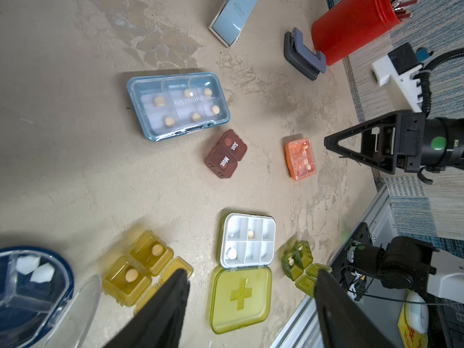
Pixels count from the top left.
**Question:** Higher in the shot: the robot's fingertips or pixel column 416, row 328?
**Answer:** the robot's fingertips

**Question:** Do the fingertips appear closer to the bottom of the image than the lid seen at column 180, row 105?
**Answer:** yes

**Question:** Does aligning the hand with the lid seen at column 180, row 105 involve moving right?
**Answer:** no

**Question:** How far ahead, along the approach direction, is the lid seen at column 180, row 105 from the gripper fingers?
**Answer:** 173 millimeters

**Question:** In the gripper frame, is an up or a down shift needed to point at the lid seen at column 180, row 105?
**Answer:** up

